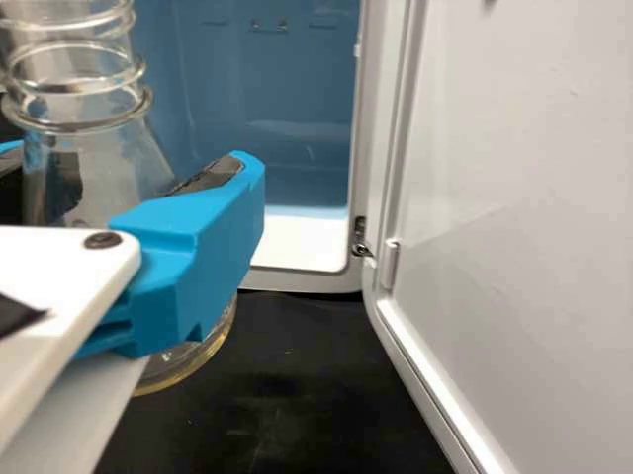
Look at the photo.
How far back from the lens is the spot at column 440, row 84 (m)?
It's roughly 0.204 m from the lens.
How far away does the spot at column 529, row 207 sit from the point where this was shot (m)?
0.159 m or so.
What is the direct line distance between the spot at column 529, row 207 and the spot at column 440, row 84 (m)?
0.078 m
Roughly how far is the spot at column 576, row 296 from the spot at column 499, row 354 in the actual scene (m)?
0.052 m
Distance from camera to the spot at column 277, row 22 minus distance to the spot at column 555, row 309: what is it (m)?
by 0.293 m
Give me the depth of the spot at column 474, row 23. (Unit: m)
Roughly 0.176 m.
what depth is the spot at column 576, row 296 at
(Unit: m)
Somewhere near 0.143 m.
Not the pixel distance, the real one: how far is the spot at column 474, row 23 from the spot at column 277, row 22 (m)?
Looks like 0.318 m.
